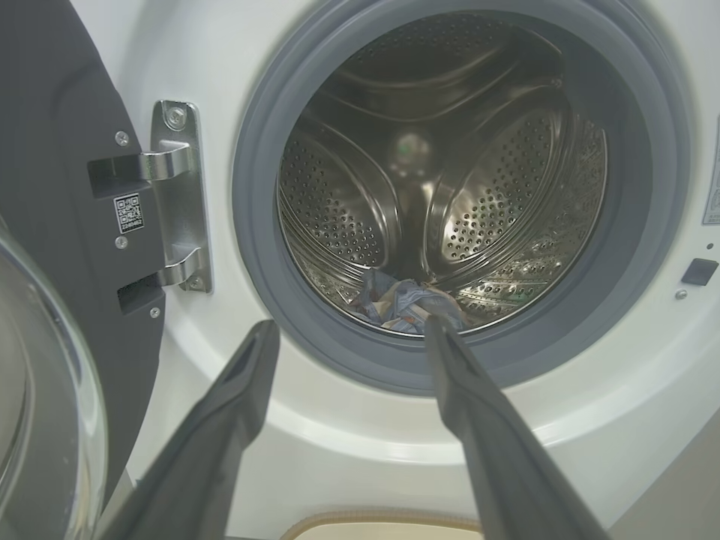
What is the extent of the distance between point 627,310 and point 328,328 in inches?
9.91

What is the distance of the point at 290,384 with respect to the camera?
0.343 m

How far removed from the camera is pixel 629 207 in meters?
0.281

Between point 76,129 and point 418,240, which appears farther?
point 418,240

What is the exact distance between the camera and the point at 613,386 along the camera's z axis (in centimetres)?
34.4

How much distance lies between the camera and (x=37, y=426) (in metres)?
0.168

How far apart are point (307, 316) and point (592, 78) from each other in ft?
0.883

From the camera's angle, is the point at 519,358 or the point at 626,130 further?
the point at 519,358

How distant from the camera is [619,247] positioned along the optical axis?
0.965ft

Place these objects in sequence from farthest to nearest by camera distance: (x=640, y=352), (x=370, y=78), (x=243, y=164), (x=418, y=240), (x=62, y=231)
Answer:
(x=418, y=240)
(x=370, y=78)
(x=640, y=352)
(x=243, y=164)
(x=62, y=231)

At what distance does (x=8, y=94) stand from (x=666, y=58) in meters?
0.333

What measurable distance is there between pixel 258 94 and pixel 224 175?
58 mm

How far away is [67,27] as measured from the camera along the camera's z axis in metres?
0.148

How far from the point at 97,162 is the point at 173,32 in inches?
3.37

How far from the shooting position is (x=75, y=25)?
0.497ft

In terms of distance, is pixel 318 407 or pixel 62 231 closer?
pixel 62 231

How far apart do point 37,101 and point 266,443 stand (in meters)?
0.318

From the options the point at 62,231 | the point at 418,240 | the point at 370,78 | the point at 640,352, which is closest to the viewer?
the point at 62,231

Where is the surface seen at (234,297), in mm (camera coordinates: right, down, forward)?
(-100, 22, 296)

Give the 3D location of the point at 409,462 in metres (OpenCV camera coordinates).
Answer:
(0.048, 0.193, 0.377)

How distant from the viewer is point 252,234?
266 mm

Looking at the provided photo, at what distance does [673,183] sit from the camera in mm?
252

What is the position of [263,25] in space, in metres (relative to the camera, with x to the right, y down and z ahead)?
(-0.055, -0.139, 0.206)
